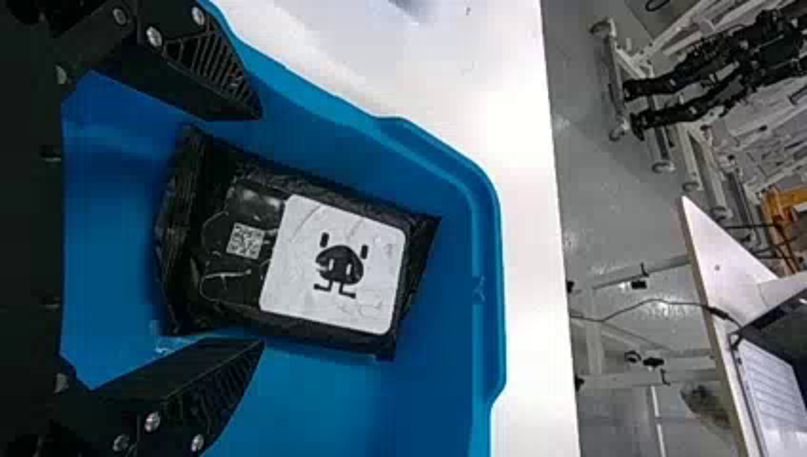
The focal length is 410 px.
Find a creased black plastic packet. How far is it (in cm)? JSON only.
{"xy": [292, 258], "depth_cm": 19.1}
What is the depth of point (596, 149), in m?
2.50
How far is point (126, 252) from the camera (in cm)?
17.4
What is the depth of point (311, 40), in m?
0.29
